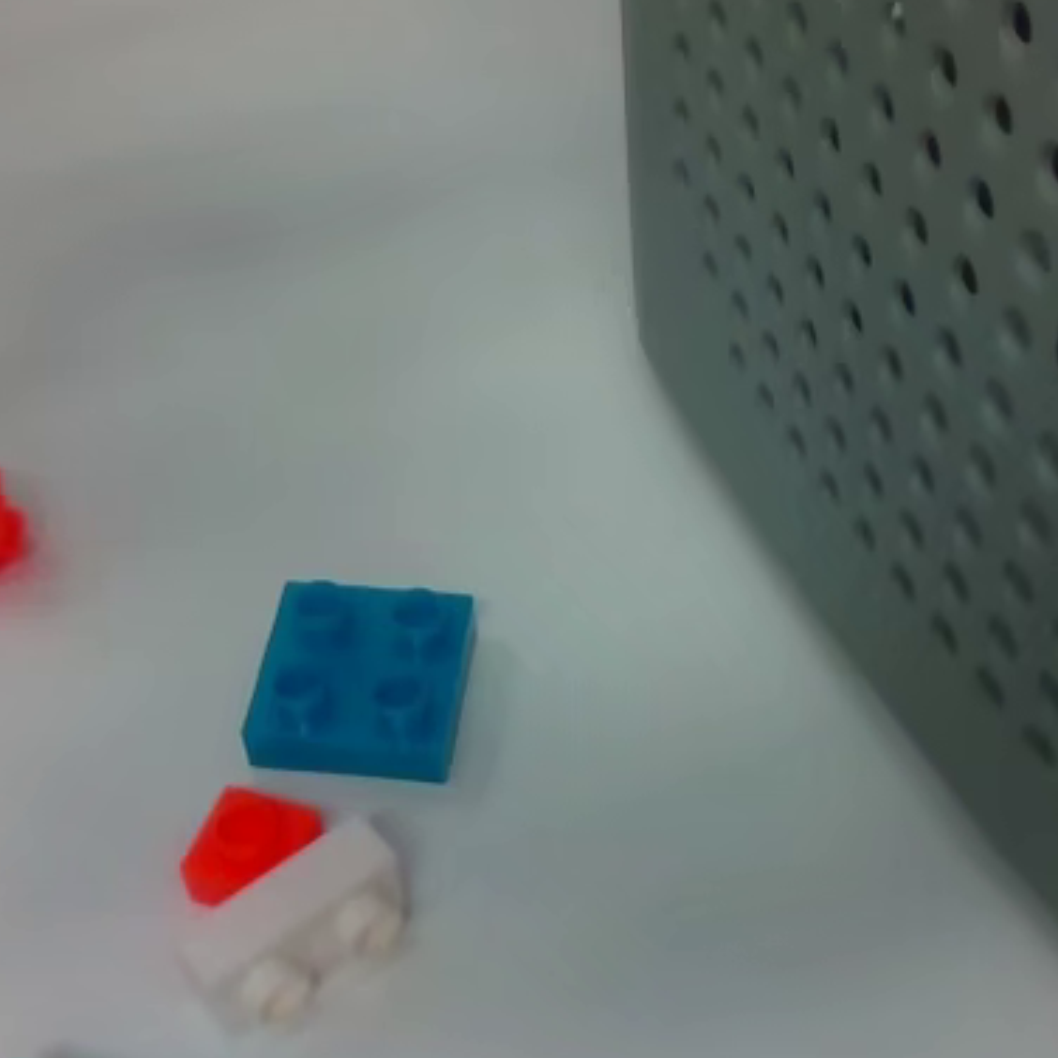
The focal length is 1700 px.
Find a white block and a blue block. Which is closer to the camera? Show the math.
White block: pixel (260, 952), depth: about 23.0 cm
Blue block: pixel (367, 665), depth: about 26.3 cm
Depths: 23.0 < 26.3
Closer: white block
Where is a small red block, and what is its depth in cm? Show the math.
Position in the image: (254, 828)
Opposite edges: (185, 872), (290, 802)
Size in pixels = sqrt((290 - 185)^2 + (872 - 802)^2) = 126 px
Physical size: about 1.8 cm
Depth = focal length * physical size / size in pixels = 1700 * 1.8 / 126 = 24.3 cm
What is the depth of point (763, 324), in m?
0.23
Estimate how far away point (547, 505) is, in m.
0.30
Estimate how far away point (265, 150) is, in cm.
36.8
